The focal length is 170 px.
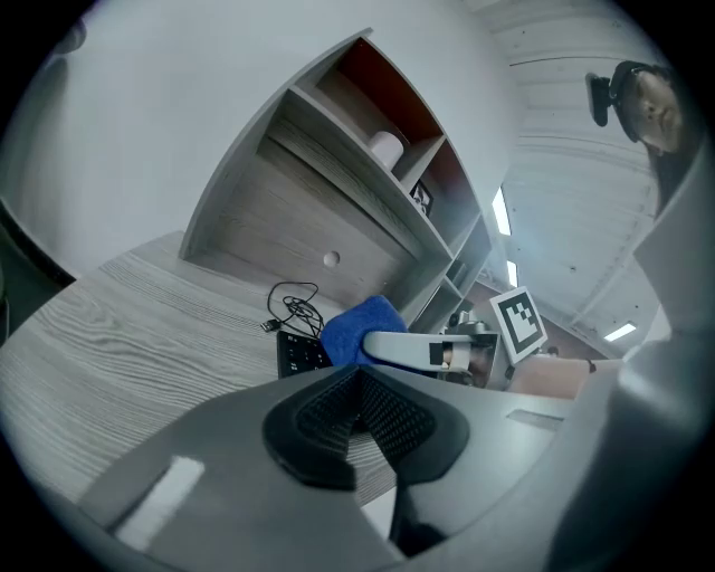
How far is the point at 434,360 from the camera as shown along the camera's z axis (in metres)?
0.13

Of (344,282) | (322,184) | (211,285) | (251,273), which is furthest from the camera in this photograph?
(344,282)

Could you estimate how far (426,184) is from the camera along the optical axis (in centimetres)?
50.7

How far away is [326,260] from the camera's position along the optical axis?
1.573 ft

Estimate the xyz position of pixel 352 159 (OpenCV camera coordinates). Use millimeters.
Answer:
(-9, -269, 315)

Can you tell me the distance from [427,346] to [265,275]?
381 mm

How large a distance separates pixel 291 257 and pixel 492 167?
111.4cm

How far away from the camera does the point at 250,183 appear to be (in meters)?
0.31

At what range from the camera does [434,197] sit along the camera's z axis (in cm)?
54.3

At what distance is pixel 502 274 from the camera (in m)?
3.88

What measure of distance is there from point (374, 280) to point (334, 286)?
15.0 cm

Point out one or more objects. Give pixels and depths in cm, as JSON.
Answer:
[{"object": "cloth", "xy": [351, 325], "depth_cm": 17.5}]

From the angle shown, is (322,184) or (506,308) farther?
(322,184)

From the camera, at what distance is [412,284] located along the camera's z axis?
611 mm

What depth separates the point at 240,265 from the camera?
0.34 m

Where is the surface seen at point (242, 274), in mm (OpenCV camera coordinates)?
(-237, -20, 311)

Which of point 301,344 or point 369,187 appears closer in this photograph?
point 301,344

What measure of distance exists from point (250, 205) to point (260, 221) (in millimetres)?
45
